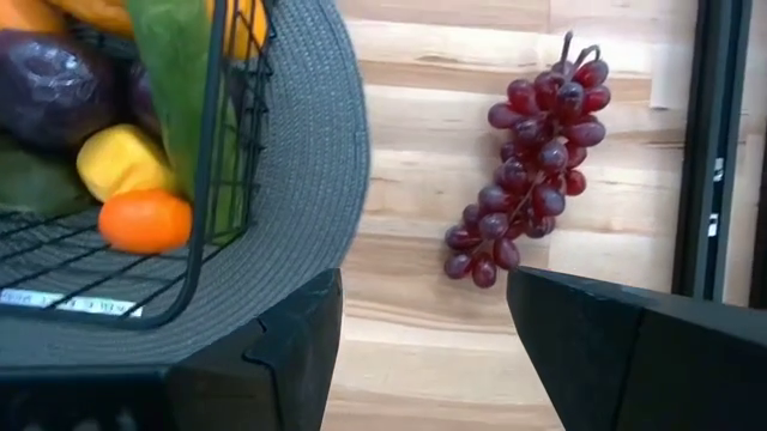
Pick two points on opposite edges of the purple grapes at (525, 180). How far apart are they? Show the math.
Physical span ≈ 15.1 cm
Edge pixels: (485, 287), (569, 63)
Span in pixels = √((569 - 485)² + (287 - 63)²) = 239 px
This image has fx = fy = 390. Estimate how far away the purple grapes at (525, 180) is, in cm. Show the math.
Distance = focal length × physical span / span in pixels = 390 × 15.1 / 239 = 24.6 cm
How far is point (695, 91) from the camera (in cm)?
26.3
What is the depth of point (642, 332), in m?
0.059
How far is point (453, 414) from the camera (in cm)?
27.4
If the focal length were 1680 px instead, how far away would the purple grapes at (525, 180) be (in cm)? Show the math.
Distance = focal length × physical span / span in pixels = 1680 × 15.1 / 239 = 106.1 cm
